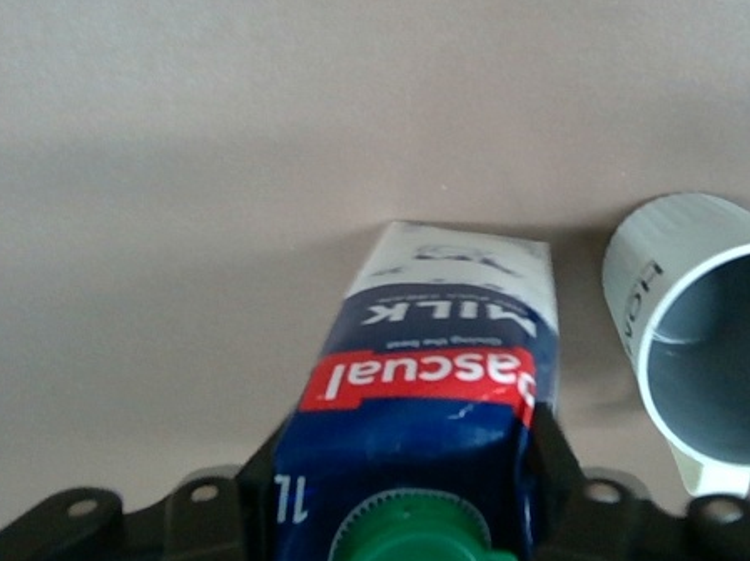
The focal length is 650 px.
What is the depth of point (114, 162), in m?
0.306
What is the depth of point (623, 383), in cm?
31.9
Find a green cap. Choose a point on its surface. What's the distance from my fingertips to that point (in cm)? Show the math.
Where the fingertips would meet: at (422, 458), depth ≈ 16.4 cm
Green cap: at (415, 550), depth ≈ 11.7 cm
Ahead = object depth − fingertip depth = 11.7 − 16.4 = -4.7 cm
Right of the fingertips ≈ 0.2 cm
Down from the fingertips ≈ -0.1 cm
Total distance = √(ahead² + right² + down²) = √((-4.7)² + 0.2² + (-0.1)²) = 4.7 cm
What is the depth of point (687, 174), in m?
0.294
